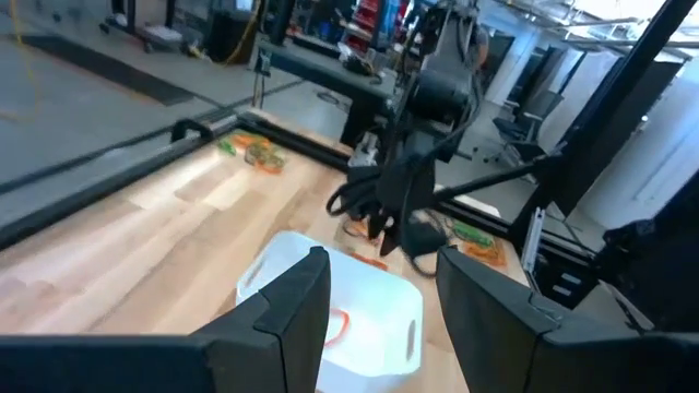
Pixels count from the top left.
To get the white basket near [372, 358] straight ahead of the gripper, up or down in its camera view?
=> Down
How far is the white basket near [372, 358] from where the picture was taken?
=> 42.7 cm
